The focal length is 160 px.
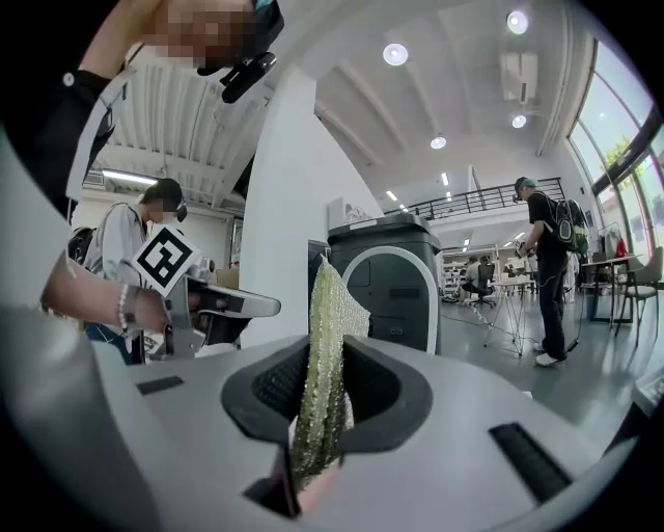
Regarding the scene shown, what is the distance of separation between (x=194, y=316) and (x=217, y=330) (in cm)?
5.4

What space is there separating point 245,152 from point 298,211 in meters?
1.840

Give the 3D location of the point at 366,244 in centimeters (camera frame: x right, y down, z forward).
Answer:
(16.5, -7.2, 72.4)

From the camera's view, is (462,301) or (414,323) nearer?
(414,323)

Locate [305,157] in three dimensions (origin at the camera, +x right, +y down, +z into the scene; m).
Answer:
(-0.137, -0.536, 0.727)

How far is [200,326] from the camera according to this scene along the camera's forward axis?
15.5cm

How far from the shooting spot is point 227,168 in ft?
6.388

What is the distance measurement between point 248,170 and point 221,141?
61.9 centimetres

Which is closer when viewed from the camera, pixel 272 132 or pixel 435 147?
pixel 272 132

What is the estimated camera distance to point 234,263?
1991 millimetres

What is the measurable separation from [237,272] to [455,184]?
665.2cm

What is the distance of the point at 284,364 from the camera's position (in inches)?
2.77

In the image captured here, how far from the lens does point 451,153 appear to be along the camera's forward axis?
3775 millimetres

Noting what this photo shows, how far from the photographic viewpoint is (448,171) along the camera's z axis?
419.3 centimetres

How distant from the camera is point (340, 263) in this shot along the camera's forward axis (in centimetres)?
80.2

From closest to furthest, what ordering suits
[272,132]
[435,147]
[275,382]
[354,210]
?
1. [275,382]
2. [272,132]
3. [354,210]
4. [435,147]

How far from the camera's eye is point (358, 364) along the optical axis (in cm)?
8.1

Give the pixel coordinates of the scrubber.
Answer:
[329, 301]
